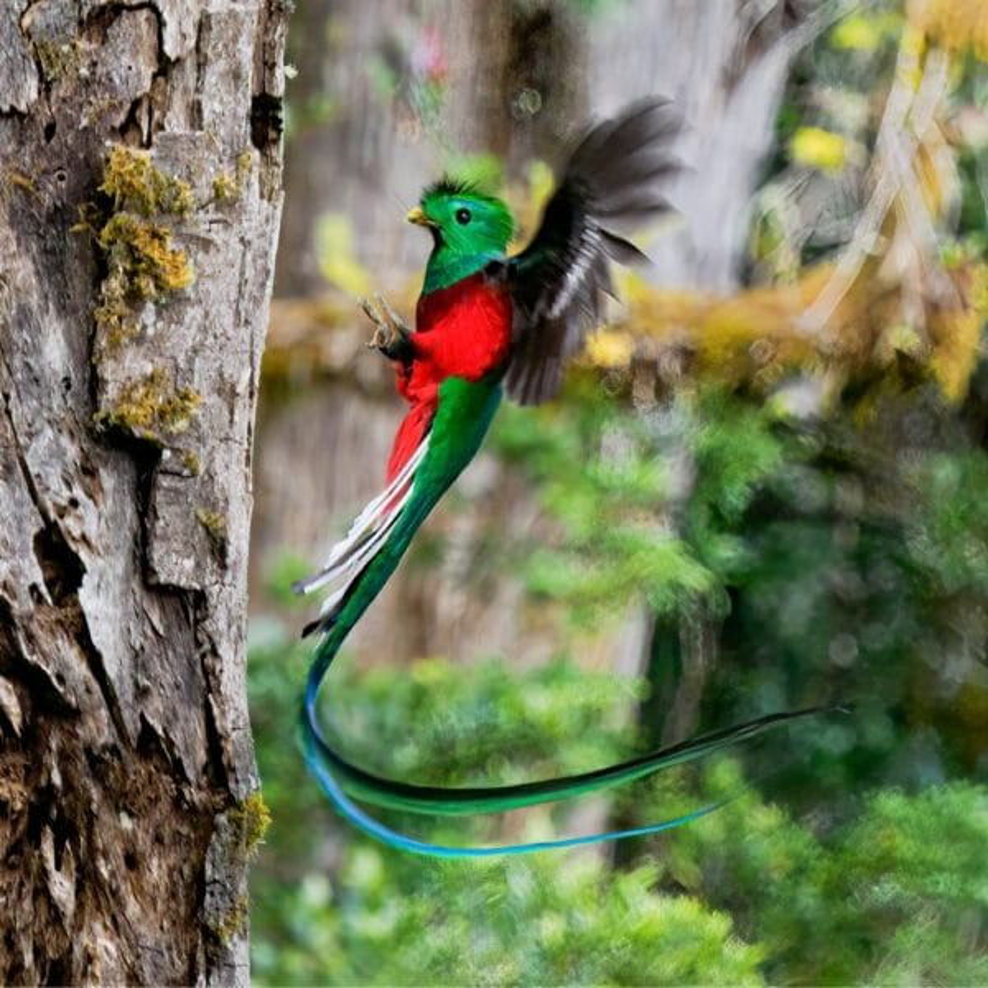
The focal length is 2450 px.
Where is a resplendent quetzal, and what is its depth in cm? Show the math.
Pixel: (460, 402)
Edge pixels: (407, 850), (598, 125)
Size in the image = √((598 - 407)² + (850 - 125)²) = 750 px
Actual size ≈ 57.0 cm
Distance = focal length × actual size / size in the image = 2450 × 57.0 / 750 = 186.2 cm
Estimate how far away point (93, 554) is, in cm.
184.7
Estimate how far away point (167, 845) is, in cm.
187.9
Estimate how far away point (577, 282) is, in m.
1.86
